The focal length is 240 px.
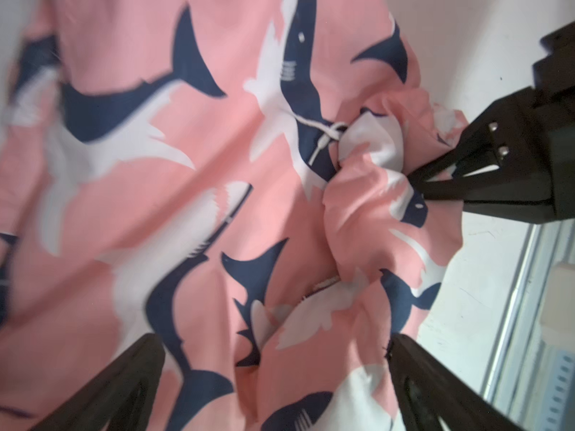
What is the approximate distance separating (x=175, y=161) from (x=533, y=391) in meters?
0.418

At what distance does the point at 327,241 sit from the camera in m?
0.168

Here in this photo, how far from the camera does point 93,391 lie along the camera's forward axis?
2.51 inches

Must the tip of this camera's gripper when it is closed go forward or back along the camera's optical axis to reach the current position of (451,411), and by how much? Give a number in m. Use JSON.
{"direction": "back", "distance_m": 0.029}

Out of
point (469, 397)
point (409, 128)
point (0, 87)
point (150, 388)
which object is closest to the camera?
point (469, 397)

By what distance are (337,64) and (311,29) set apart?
30 millimetres

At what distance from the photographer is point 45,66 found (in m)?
0.119

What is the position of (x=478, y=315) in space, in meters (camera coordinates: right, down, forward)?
(0.187, 0.092, 0.251)

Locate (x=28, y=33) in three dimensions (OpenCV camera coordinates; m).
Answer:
(-0.138, -0.090, 0.118)

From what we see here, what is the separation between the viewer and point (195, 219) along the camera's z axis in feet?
0.495

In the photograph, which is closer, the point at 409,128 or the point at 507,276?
the point at 409,128

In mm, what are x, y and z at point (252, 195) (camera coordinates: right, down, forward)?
(-24, -13, 165)

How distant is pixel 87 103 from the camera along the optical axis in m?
0.122

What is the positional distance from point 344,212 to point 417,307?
65 mm

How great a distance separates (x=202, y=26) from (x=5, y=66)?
0.348 feet

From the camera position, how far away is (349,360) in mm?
123

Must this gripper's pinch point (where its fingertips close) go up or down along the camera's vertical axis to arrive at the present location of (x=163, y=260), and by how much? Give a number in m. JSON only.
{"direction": "up", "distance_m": 0.023}

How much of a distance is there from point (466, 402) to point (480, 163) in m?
0.161

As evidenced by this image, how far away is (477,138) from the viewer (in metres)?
0.171

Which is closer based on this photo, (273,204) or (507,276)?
(273,204)

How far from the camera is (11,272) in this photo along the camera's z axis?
118 millimetres

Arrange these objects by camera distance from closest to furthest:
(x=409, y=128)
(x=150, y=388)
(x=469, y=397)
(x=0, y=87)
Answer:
(x=469, y=397) → (x=150, y=388) → (x=0, y=87) → (x=409, y=128)

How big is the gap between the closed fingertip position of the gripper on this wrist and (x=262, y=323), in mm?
80

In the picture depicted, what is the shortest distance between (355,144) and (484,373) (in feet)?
0.853

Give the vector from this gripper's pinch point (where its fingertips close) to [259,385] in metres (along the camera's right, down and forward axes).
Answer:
(-0.012, 0.049, 0.053)

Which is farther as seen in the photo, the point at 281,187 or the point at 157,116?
the point at 281,187

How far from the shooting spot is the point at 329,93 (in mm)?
184
